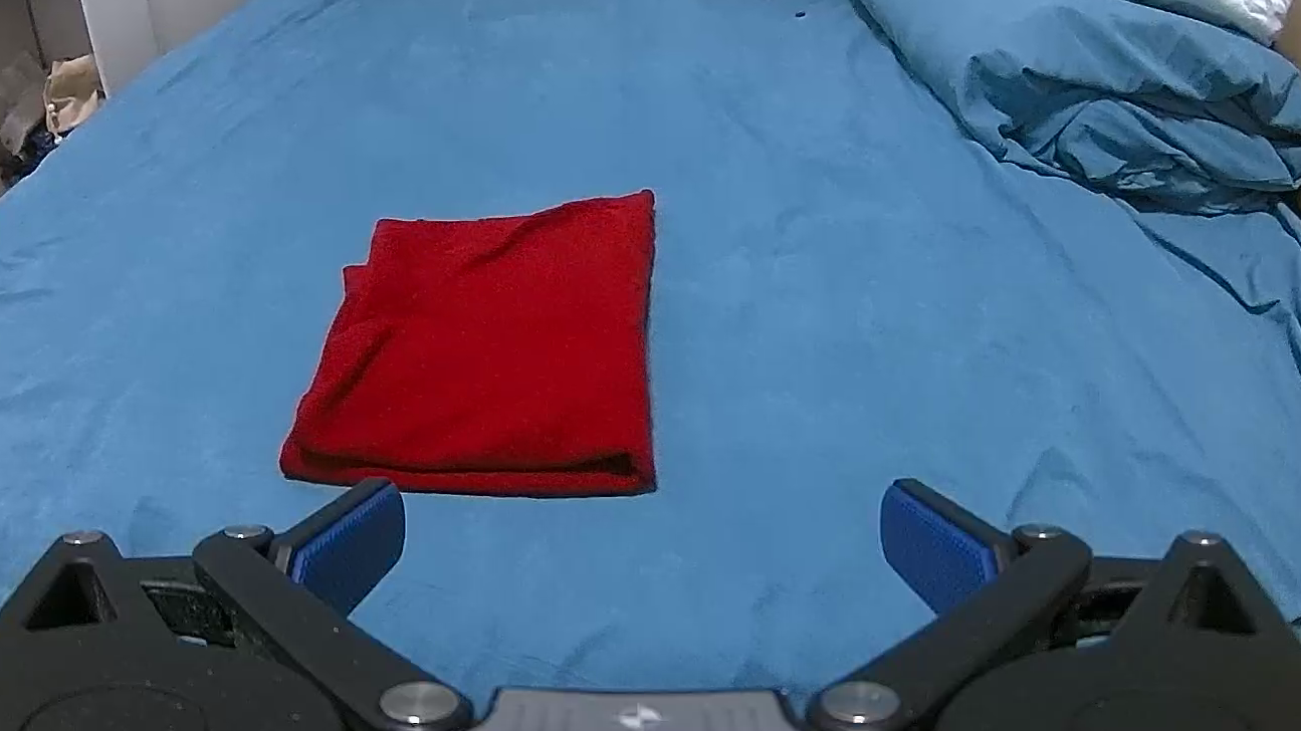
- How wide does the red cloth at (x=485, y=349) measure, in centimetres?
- It measures about 23 cm.
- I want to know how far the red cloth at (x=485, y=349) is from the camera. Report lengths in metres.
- Approximately 0.51 m.
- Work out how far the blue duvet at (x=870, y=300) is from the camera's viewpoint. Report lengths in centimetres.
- Around 57 cm.
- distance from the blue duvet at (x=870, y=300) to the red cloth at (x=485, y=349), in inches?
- About 12 in, straight-line.
